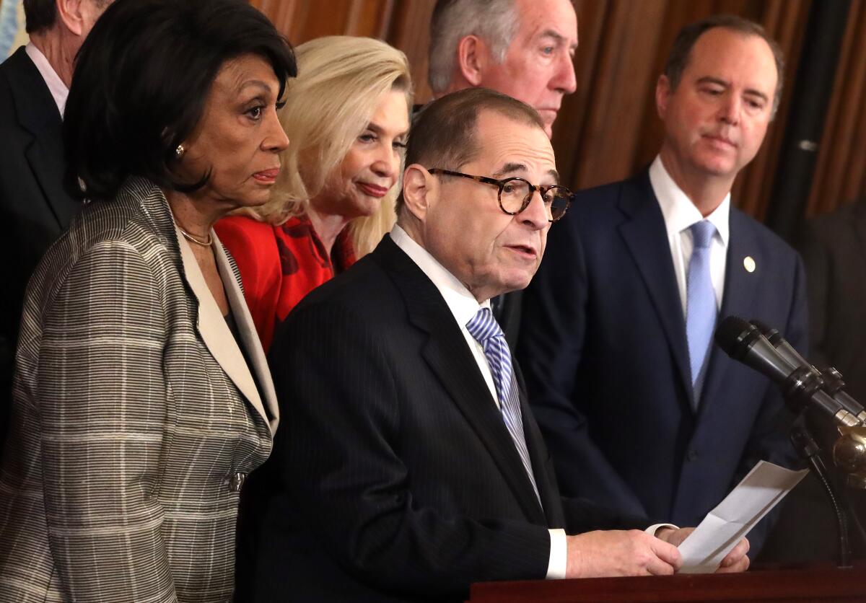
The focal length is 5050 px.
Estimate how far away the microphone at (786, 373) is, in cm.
605.8
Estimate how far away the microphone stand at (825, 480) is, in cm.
605.3
